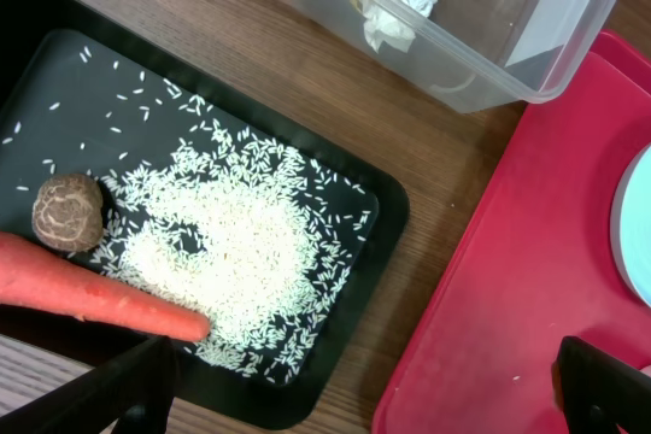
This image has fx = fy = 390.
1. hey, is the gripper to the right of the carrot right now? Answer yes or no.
Yes.
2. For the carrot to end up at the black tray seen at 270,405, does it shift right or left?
Right.
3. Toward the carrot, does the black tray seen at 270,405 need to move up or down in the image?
Up.
